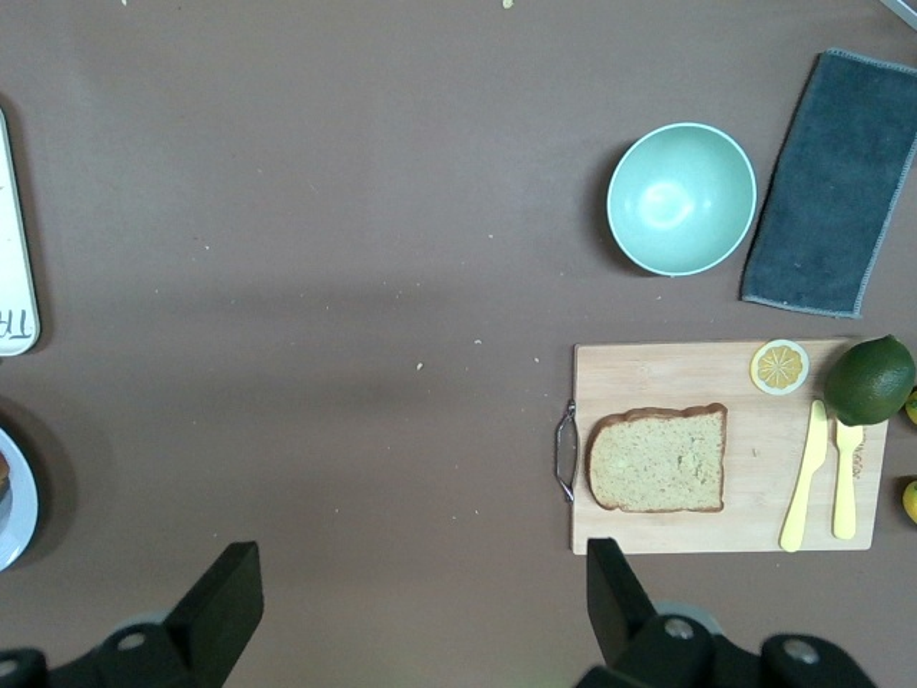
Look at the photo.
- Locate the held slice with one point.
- held slice not found
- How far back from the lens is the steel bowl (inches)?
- not in this picture
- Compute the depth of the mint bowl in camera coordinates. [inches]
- 20.9in
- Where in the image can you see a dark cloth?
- (838, 179)
